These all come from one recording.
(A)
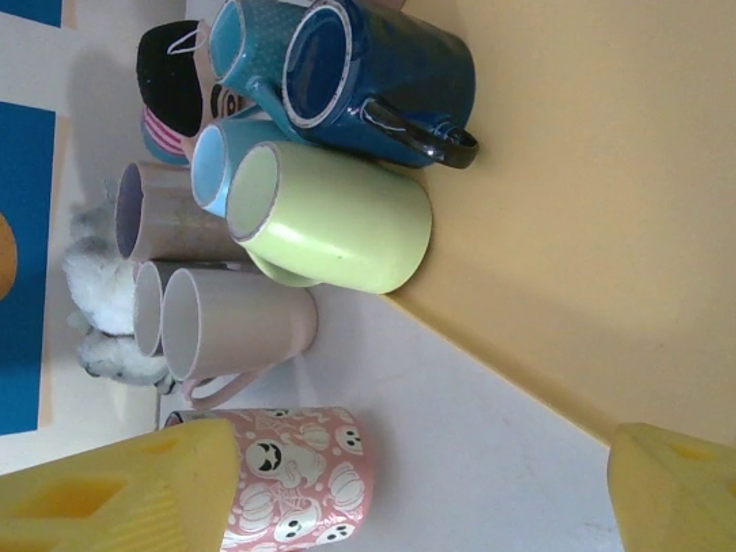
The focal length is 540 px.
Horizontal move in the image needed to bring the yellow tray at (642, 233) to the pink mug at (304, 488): left.
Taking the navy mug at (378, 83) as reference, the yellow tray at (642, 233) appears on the right side in the photo.
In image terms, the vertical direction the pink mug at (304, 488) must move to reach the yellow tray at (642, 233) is up.
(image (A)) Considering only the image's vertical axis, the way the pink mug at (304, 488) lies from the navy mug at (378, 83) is down.
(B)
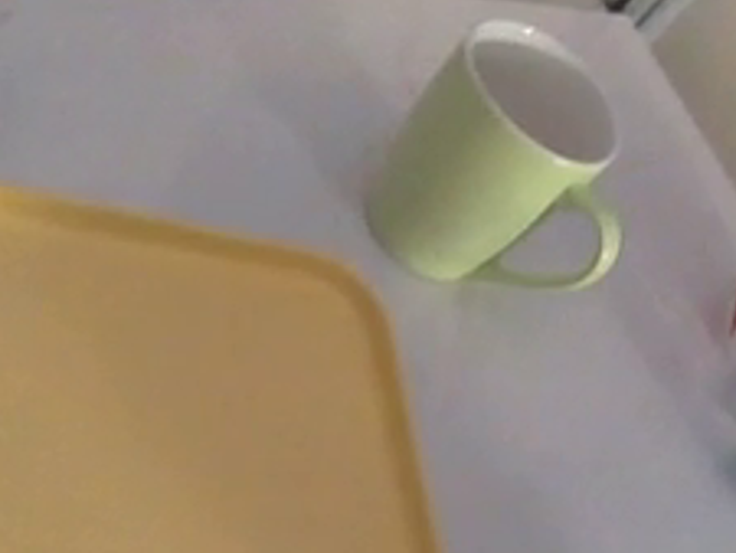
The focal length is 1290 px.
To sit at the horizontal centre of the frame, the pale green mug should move left.
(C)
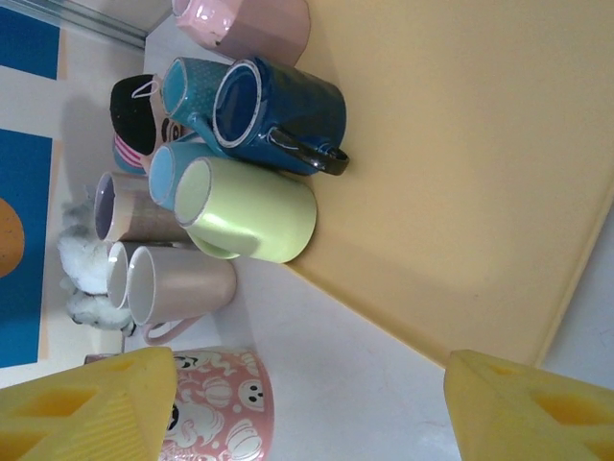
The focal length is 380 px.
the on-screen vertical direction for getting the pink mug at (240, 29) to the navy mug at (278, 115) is down
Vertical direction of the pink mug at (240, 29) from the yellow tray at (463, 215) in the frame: up
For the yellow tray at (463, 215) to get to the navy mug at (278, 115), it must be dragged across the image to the left.
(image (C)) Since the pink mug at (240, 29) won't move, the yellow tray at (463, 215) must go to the left in the image to meet it.
